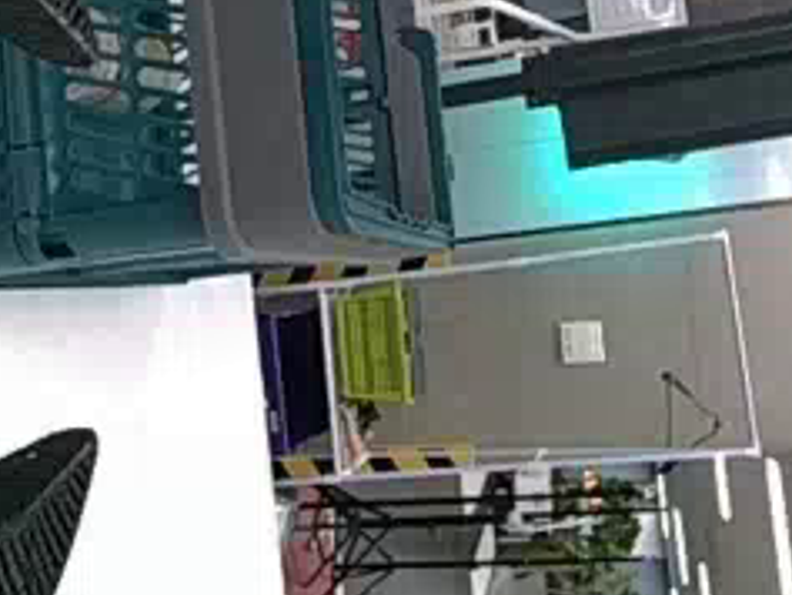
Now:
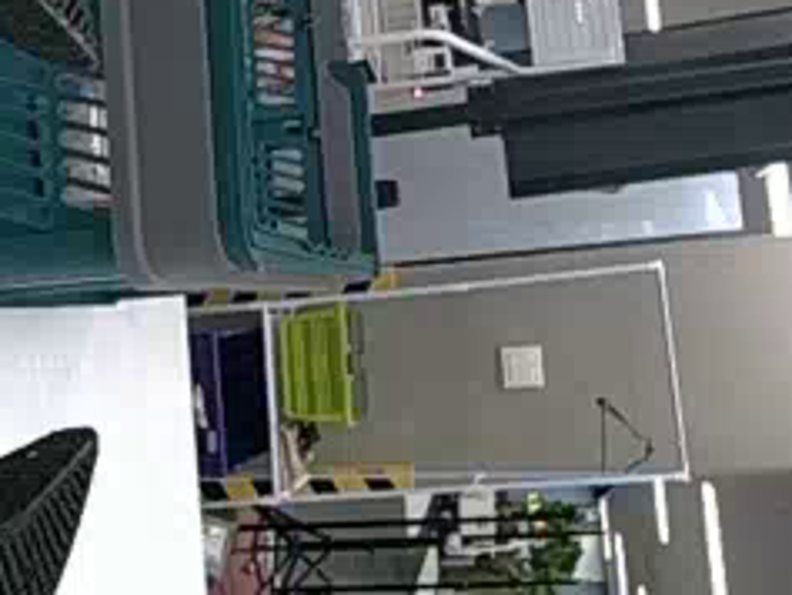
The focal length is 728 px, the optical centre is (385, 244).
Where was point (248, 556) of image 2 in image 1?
[310, 534]
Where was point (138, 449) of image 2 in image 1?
[205, 430]
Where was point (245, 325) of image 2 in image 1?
[302, 306]
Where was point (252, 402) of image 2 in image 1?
[311, 382]
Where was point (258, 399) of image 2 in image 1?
[318, 379]
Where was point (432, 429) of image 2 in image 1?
[491, 406]
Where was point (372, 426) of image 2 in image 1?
[430, 403]
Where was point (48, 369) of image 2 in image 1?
[124, 349]
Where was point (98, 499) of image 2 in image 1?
[177, 478]
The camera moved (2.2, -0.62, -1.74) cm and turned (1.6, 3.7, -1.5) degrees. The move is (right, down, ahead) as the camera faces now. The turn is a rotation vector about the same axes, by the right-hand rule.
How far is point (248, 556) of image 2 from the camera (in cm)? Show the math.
In image 1: (310, 534)
Lens distortion: small
With the camera's turn undone = (310, 534) rotated by (-1.6, -3.7, 1.5) degrees = (253, 558)
Shift in x = 253 - 248 = 5 px, too small to triangulate
Depth ≈ 288.9 cm
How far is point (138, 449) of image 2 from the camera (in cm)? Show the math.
In image 1: (205, 430)
Lens distortion: small
With the camera's turn undone = (205, 430) rotated by (-1.6, -3.7, 1.5) degrees = (147, 450)
Shift in x = 147 - 138 = 9 px, too small to triangulate
Depth ≈ 67.8 cm
